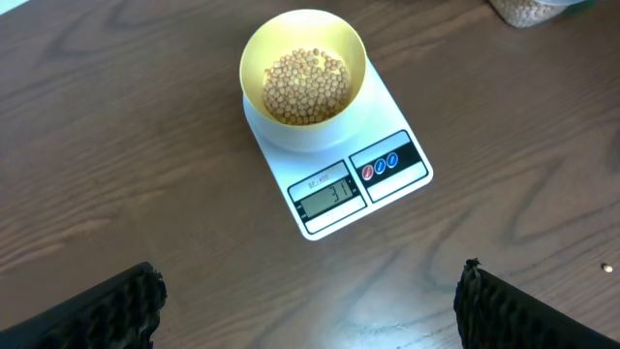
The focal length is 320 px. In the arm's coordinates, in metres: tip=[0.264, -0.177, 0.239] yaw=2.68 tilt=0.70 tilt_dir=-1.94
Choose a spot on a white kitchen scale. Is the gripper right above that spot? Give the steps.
White kitchen scale: at (341, 180)
Going straight down, the gripper lands at: (329, 260)
Offset right in the picture: about 0.013 m
Offset up in the picture: about 0.082 m
Picture right, in the arm's axes = (cos(yaw), sin(yaw)) = (cos(2.68), sin(2.68)) = (-0.895, 0.445)
Picture up, in the arm's axes = (-sin(yaw), cos(yaw)) = (-0.445, -0.895)
Move = offset right * picture right + offset up * picture up = 0.013 * (-0.895, 0.445) + 0.082 * (-0.445, -0.895) = (-0.048, -0.068) m
New position = tip + move = (0.264, -0.177) + (-0.048, -0.068) = (0.216, -0.245) m
Length of the move = sqrt((-0.048)^2 + (-0.068)^2) = 0.083 m
Lined up (within 0.02 m)? 0.083 >= 0.02, so no
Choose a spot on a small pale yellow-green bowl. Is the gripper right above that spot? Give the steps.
Small pale yellow-green bowl: at (308, 29)
Going straight down, the gripper lands at: (329, 260)
Offset right in the picture: about -0.018 m
Offset up in the picture: about 0.221 m
Picture right, in the arm's axes = (cos(yaw), sin(yaw)) = (cos(2.68), sin(2.68)) = (-0.895, 0.445)
Picture up, in the arm's axes = (-sin(yaw), cos(yaw)) = (-0.445, -0.895)
Move = offset right * picture right + offset up * picture up = -0.018 * (-0.895, 0.445) + 0.221 * (-0.445, -0.895) = (-0.082, -0.206) m
New position = tip + move = (0.264, -0.177) + (-0.082, -0.206) = (0.182, -0.383) m
Length of the move = sqrt((-0.082)^2 + (-0.206)^2) = 0.222 m
Lined up (within 0.02 m)? 0.222 >= 0.02, so no
